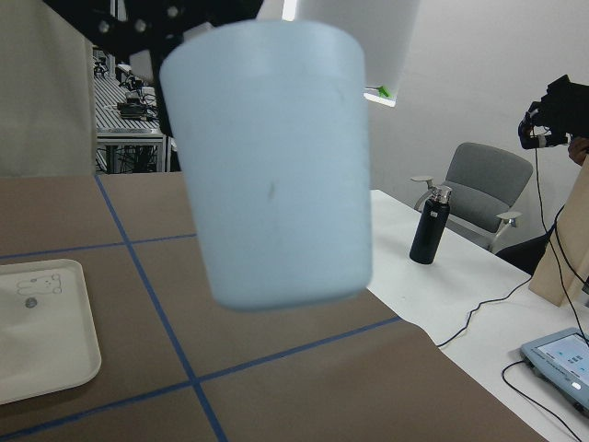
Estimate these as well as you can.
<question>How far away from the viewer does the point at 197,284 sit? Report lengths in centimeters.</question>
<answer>around 79.0 centimeters</answer>
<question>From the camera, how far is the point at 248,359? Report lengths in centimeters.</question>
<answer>around 63.4 centimeters</answer>
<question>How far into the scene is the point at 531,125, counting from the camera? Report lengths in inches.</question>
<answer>around 45.7 inches</answer>
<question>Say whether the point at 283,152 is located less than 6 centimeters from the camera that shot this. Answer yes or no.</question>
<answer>no</answer>
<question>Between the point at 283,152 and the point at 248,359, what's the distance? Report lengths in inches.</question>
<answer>around 21.4 inches</answer>
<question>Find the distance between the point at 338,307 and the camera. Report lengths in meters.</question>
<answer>around 0.795 meters</answer>
